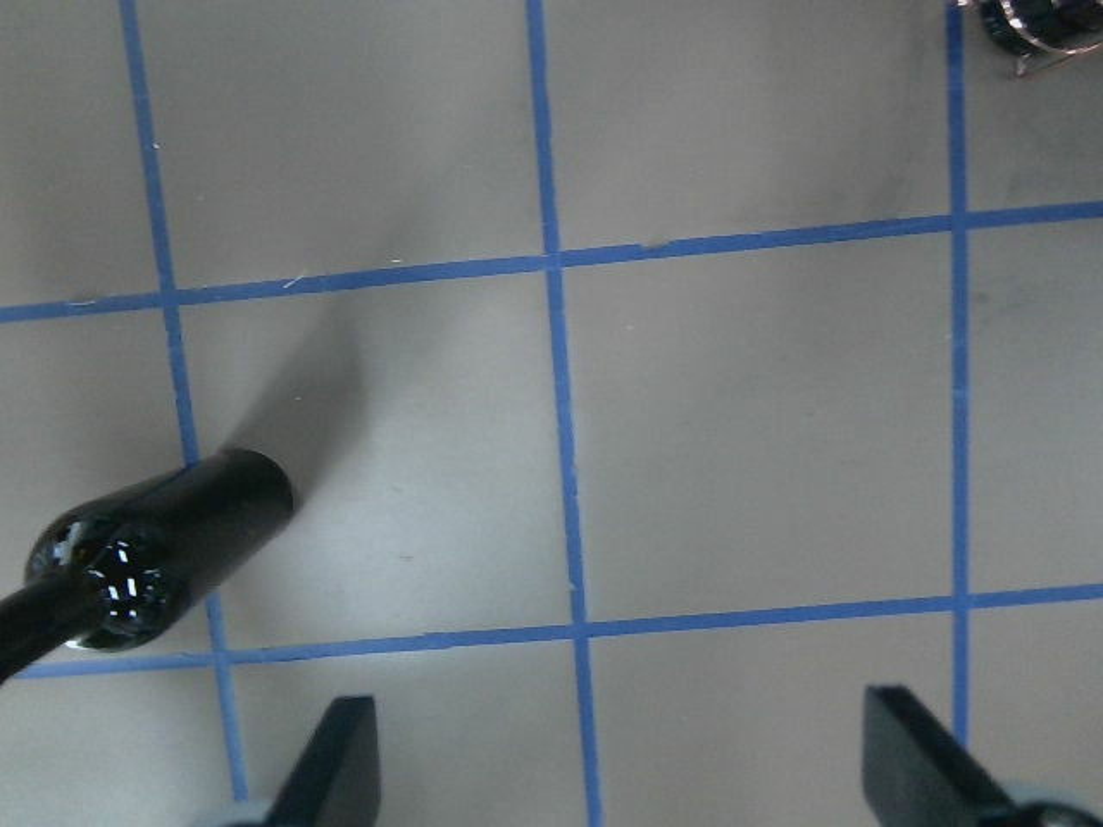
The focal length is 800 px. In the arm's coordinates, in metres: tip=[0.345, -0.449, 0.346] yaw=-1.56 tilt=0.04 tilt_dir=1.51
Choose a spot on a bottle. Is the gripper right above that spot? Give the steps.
Bottle: pixel (135, 555)
Going straight down, the gripper lands at: (598, 456)
Gap right in the picture ≈ -0.207 m
Gap up in the picture ≈ -0.018 m
Picture right, in the arm's axes = (cos(yaw), sin(yaw)) = (cos(-1.56), sin(-1.56)) = (0.011, -1.000)
Picture up, in the arm's axes = (-sin(yaw), cos(yaw)) = (1.000, 0.011)
Move = gap right × picture right + gap up × picture up = -0.207 × (0.011, -1.000) + (-0.018) × (1.000, 0.011) = (-0.020, 0.207) m
Goal = tip + move = (0.345, -0.449) + (-0.020, 0.207) = (0.325, -0.242) m
Length of the move = √((-0.020)² + 0.207²) = 0.208 m
Lined up (within 0.02 m)? 0.208 ≥ 0.02, so no
